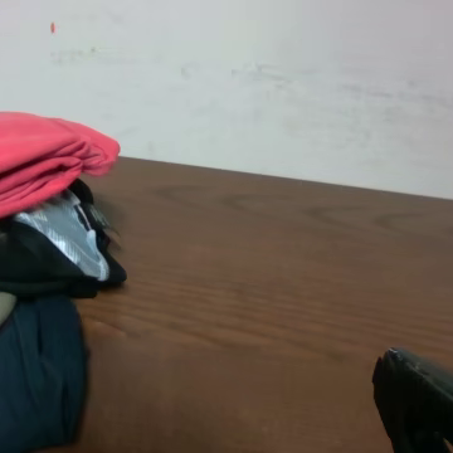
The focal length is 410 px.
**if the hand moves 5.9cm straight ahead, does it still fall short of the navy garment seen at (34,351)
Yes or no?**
yes

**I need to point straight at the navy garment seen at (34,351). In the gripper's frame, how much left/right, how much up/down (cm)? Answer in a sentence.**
It's 9.0cm to the left and 10.5cm down in the gripper's frame.

